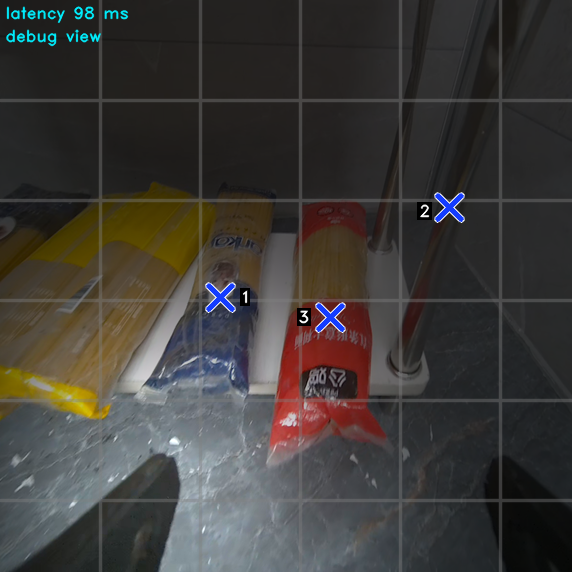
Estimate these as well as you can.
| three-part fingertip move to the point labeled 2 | Right by 7 cm, then up by 4 cm, then forward by 11 cm. |
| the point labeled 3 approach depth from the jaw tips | 15 cm. |
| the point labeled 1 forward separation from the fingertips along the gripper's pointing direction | 18 cm. |
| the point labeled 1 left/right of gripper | Left. |
